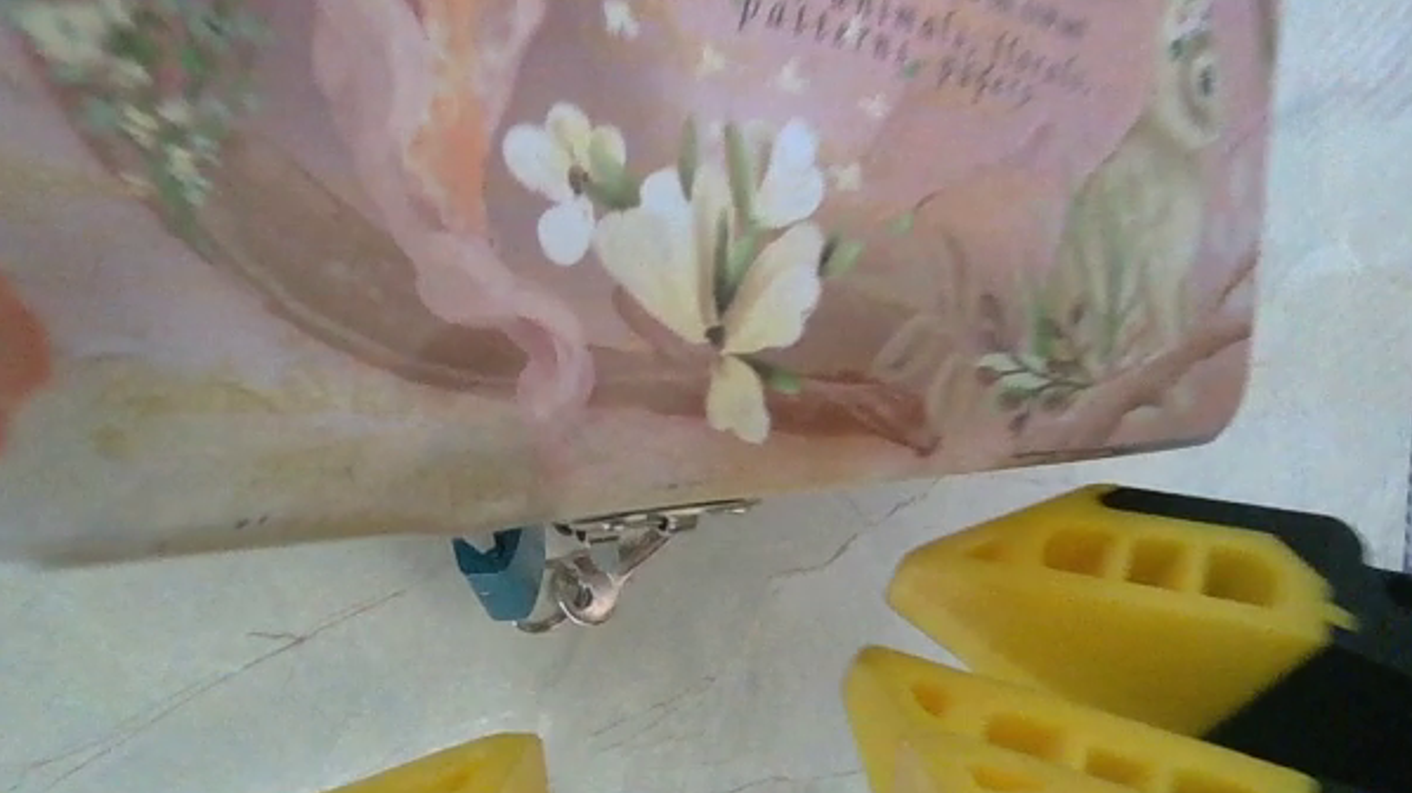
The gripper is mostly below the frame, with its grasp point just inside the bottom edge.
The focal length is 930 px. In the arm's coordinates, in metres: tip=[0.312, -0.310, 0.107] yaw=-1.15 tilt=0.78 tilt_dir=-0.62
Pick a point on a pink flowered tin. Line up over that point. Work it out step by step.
Pink flowered tin: at (423, 192)
Going straight down, the gripper lands at: (389, 603)
Gap right in the image ≈ -0.028 m (measured in the arm's xy plane; from this camera angle, the point appears right of the landing spot)
Gap up in the image ≈ 0.055 m
Image right, in the arm's axes = (cos(yaw), sin(yaw)) = (cos(-1.15), sin(-1.15)) = (0.408, -0.913)
Image up, in the arm's axes = (-sin(yaw), cos(yaw)) = (0.913, 0.408)
Move = gap right × image right + gap up × image up = -0.028 × (0.408, -0.913) + 0.055 × (0.913, 0.408) = (0.039, 0.048) m
Goal = tip + move = (0.312, -0.310) + (0.039, 0.048) = (0.351, -0.262) m
Distance to move = √(0.039² + 0.048²) = 0.062 m
Lined up before moving (within 0.02 m)? 0.062 ≥ 0.02, so no
